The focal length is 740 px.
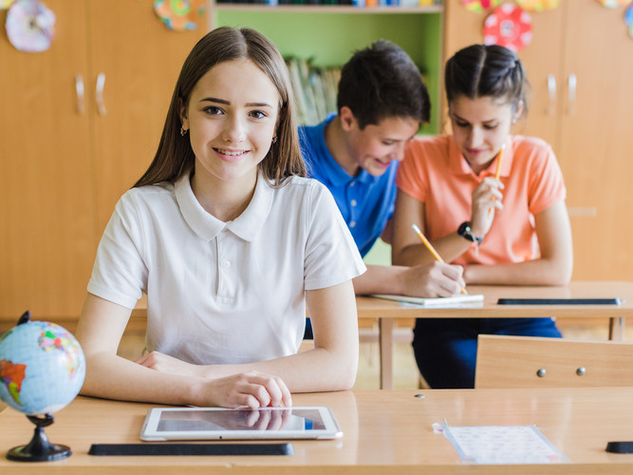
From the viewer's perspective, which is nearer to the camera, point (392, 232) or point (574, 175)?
point (392, 232)

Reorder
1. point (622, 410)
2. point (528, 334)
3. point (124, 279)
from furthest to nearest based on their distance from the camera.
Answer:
1. point (528, 334)
2. point (124, 279)
3. point (622, 410)

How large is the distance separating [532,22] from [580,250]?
4.02ft

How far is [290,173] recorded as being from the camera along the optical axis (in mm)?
1484

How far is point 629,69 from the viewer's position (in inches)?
150

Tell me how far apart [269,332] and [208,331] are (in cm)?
11

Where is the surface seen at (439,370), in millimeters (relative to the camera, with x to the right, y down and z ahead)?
(338, 365, 2013)

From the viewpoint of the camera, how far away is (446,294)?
1902 millimetres

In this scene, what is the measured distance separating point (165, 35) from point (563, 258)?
2.41 metres

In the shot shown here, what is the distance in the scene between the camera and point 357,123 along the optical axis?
2191mm

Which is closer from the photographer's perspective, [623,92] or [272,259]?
[272,259]

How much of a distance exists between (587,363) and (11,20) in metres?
3.26

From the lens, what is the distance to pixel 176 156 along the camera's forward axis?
145cm

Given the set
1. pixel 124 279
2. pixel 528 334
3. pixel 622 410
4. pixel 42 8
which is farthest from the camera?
pixel 42 8

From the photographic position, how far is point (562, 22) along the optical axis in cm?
374

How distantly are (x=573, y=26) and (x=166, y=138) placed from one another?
2.95 meters

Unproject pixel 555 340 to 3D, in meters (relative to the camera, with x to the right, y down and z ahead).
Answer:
(0.47, 0.20, 1.44)

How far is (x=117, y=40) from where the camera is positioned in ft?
12.1

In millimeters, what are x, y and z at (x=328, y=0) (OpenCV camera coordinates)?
(64, -1227, 3812)

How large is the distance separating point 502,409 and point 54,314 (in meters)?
3.29

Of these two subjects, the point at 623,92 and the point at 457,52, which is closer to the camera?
the point at 457,52

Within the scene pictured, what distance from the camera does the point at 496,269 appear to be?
2126 millimetres

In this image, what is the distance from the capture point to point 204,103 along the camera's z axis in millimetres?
1329
